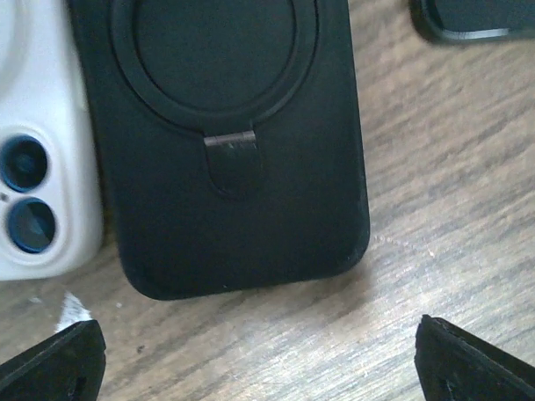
1. If the gripper's shell got scuffed by the black phone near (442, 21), which side, left or right in the camera's view, would the scuff least likely be on?
Left
2. If air were blown at the black phone from the outside inward toward the photo's middle, which way would the black phone be pushed, left or right?
Left
